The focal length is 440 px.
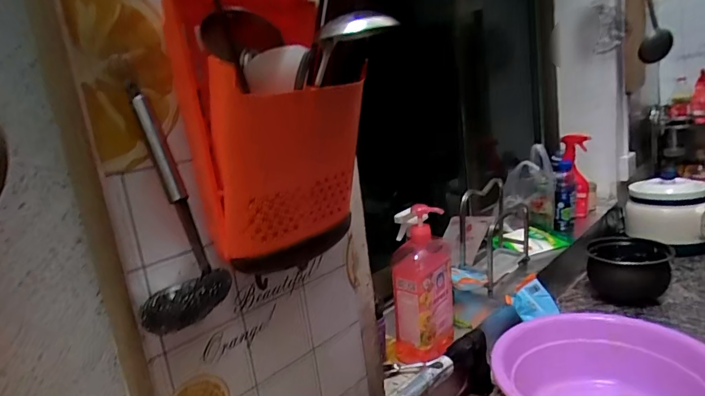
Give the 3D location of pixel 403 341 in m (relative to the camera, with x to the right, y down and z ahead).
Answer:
(0.091, 0.258, 0.798)

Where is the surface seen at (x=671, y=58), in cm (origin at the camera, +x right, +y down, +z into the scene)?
(122.4, -53.4, 170.6)

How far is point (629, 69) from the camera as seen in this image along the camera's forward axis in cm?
146.2

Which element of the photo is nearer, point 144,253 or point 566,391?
point 144,253

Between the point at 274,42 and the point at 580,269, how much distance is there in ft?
3.881

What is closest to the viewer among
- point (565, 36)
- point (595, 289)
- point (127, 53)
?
point (127, 53)

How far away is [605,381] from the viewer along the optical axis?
2.669 ft

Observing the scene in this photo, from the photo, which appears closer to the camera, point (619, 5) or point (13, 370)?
point (13, 370)

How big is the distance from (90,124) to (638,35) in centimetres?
159.9

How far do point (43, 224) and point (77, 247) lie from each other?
31mm

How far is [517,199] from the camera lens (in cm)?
130.0

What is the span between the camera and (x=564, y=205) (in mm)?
1310

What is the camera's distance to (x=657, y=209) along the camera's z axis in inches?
52.93

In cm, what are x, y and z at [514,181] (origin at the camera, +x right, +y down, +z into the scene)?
(46.2, -4.6, 126.9)

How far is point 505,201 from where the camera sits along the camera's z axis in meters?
1.292

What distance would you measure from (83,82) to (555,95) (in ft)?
5.620

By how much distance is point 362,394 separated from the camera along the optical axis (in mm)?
651

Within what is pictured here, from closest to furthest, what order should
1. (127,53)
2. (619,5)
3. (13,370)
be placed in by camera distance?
1. (13,370)
2. (127,53)
3. (619,5)

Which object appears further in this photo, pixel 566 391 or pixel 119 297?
pixel 566 391

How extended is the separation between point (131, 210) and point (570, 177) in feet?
4.118

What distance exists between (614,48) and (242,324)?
1473 mm

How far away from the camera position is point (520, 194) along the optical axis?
1289mm

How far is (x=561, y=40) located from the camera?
1503 mm
